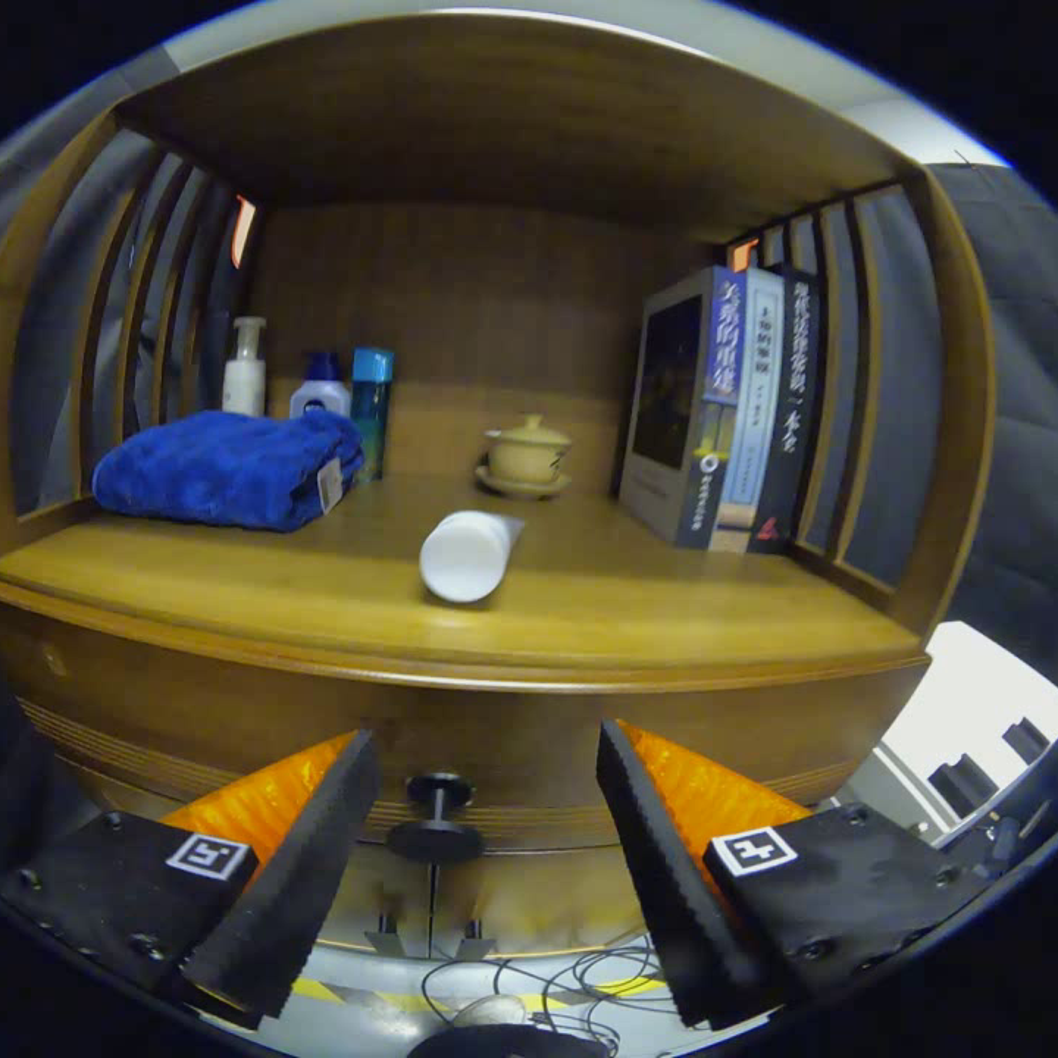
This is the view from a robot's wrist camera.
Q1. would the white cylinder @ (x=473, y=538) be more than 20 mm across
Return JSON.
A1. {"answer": true}

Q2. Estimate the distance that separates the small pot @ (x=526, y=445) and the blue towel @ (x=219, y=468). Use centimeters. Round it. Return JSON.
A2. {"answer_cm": 27}

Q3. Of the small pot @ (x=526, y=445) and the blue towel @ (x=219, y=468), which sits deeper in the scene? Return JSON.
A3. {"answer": "small pot"}

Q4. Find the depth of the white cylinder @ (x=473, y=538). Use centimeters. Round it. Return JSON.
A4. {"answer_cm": 21}

